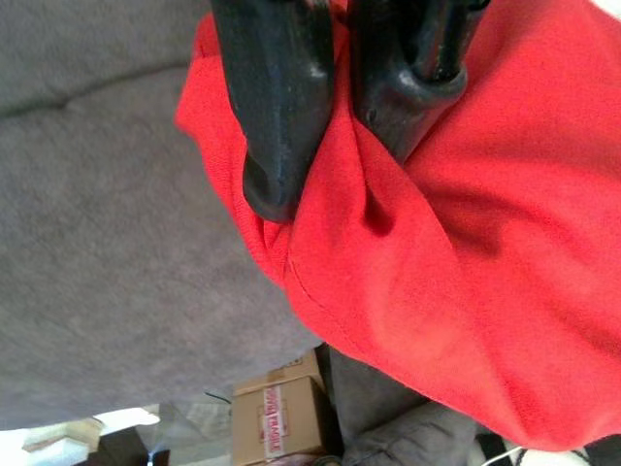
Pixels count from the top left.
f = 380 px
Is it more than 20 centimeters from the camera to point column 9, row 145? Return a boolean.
true
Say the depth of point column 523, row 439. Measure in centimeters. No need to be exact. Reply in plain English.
In camera coordinates, point column 523, row 439 has a depth of 9 centimeters.
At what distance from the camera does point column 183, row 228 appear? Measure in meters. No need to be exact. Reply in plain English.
The range from the camera to point column 183, row 228 is 0.25 meters.
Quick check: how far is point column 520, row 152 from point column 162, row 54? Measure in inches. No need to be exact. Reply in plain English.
Point column 162, row 54 lies at a distance from point column 520, row 152 of about 11 inches.
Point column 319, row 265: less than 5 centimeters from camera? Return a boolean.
false
